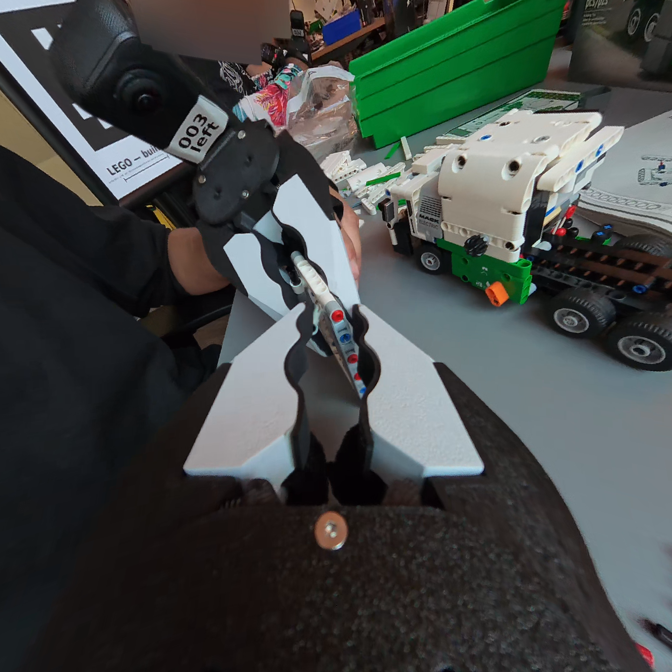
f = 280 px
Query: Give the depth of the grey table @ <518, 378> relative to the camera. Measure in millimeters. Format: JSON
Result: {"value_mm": 170}
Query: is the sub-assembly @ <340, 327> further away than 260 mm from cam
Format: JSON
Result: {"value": false}
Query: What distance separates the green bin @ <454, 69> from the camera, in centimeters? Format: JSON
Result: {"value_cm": 40.8}
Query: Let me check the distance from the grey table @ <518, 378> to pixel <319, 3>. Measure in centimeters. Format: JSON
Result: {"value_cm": 347.9}
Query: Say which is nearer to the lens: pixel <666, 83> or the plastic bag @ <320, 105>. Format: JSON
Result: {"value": "pixel <666, 83>"}
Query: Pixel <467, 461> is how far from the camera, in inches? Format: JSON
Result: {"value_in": 2.5}
